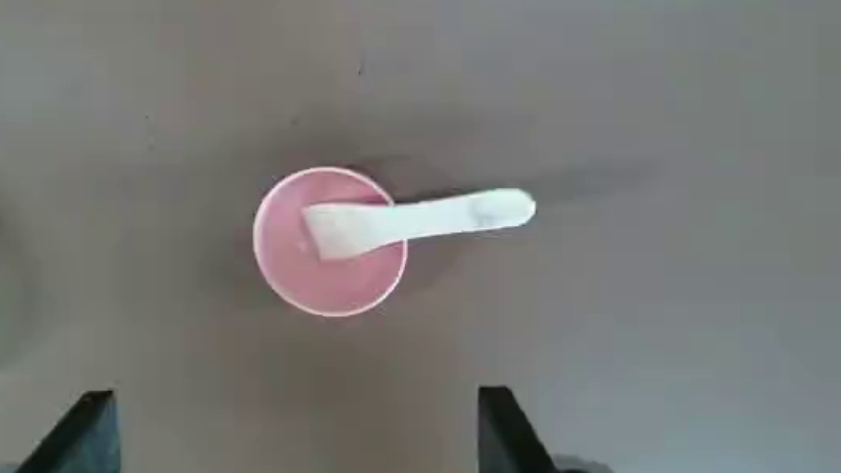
Prompt: How much left-right adjustment before the fingers are lined up with the spoon at [346, 230] in m?
Response: 0.015 right

Prompt: Am I, at my fingertips, closer than 0.83 m to the pink bowl at [323, 287]?
Response: yes

Prompt: Would the hand remain short of the spoon at [346, 230] following a 0.23 m forward move along its axis?
Response: yes

